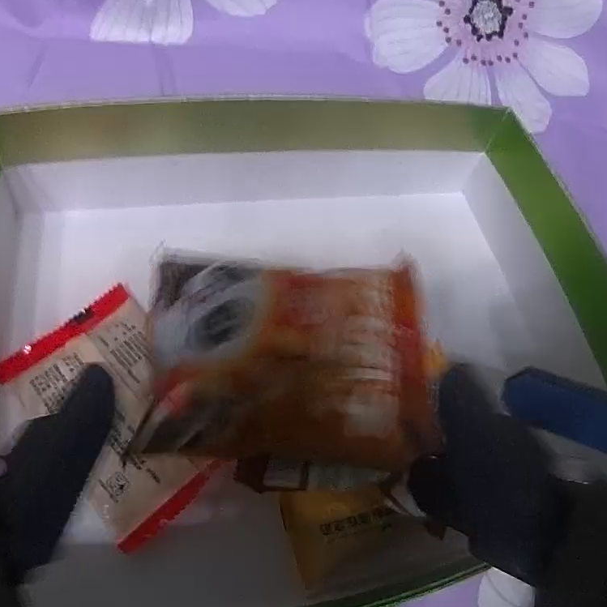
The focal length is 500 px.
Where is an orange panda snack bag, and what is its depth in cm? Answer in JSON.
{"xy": [267, 359], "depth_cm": 12.7}
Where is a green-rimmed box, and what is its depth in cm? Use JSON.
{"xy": [70, 198], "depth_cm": 24.2}
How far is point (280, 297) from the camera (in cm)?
13.8
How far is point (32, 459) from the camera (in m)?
0.078
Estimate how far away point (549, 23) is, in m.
0.404
